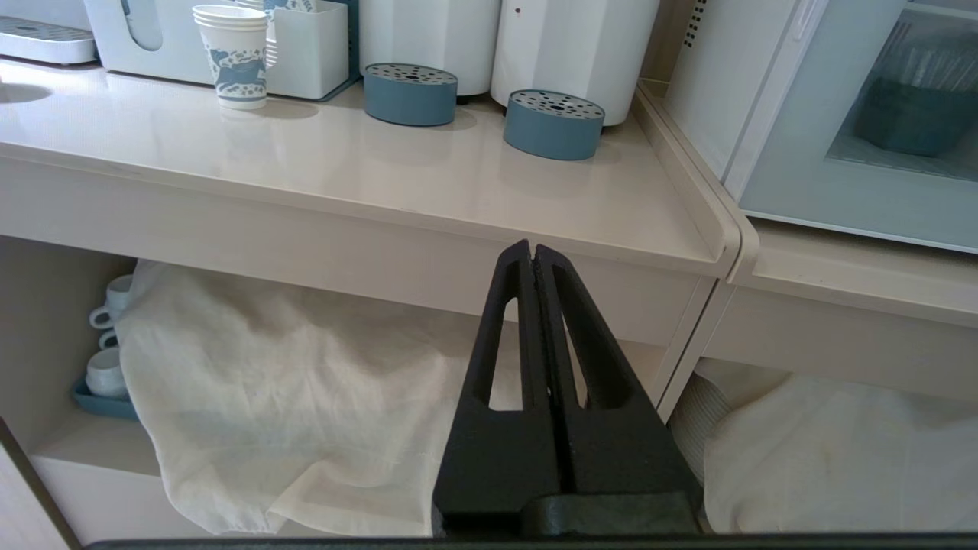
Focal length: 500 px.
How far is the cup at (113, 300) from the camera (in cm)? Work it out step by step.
Actual size ≈ 10.1 cm
Opposite edges: (96, 329), (130, 275)
Apparent size = √((130 − 96)² + (329 − 275)²) = 64 px
Depth = focal length × actual size ÷ apparent size = 500 × 10.1 ÷ 64 = 78.9 cm
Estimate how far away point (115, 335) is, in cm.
72.3
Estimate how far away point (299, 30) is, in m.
0.59
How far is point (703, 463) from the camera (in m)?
0.70
